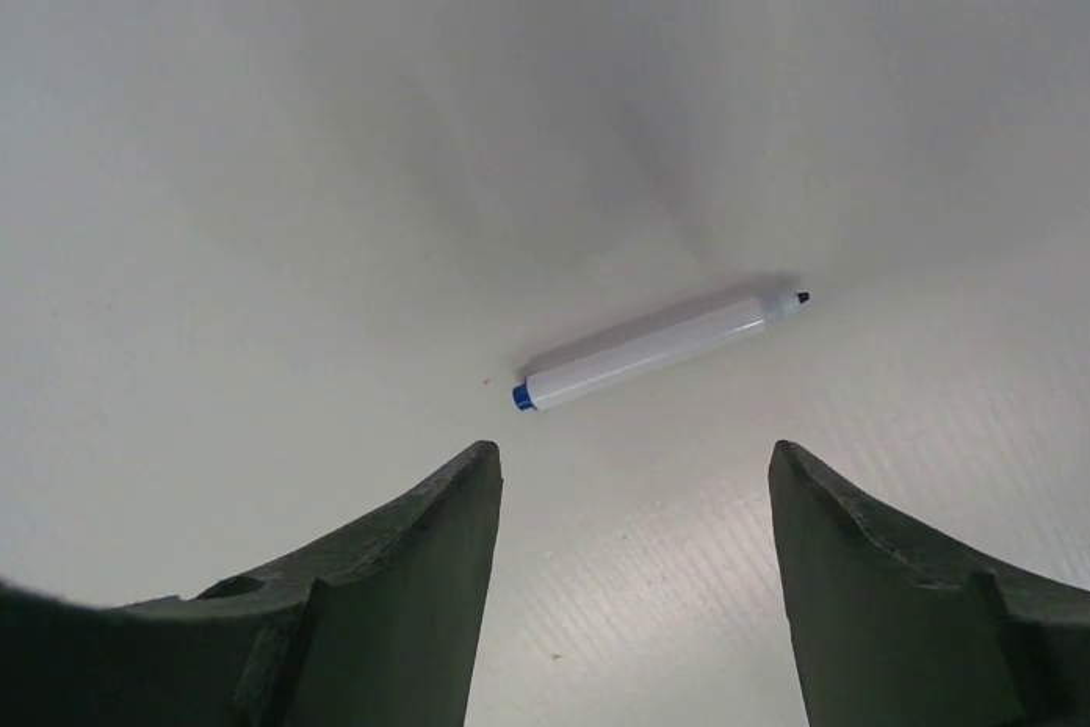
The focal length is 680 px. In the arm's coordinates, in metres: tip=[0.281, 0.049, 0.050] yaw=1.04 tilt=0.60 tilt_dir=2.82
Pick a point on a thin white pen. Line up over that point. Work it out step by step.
Thin white pen: pixel (663, 345)
Where the gripper would land: (659, 389)
Error right in the picture ≈ 0.002 m
Error up in the picture ≈ 0.013 m
Picture right, in the arm's axes = (cos(yaw), sin(yaw)) = (cos(1.04), sin(1.04)) = (0.506, 0.862)
Picture up, in the arm's axes = (-sin(yaw), cos(yaw)) = (-0.862, 0.506)
Move = error right × picture right + error up × picture up = 0.002 × (0.506, 0.862) + 0.013 × (-0.862, 0.506) = (-0.010, 0.008) m
Goal = tip + move = (0.281, 0.049) + (-0.010, 0.008) = (0.271, 0.057) m
Distance to move = √((-0.010)² + 0.008²) = 0.013 m
Lined up already (within 0.02 m)? 0.013 < 0.02, so yes
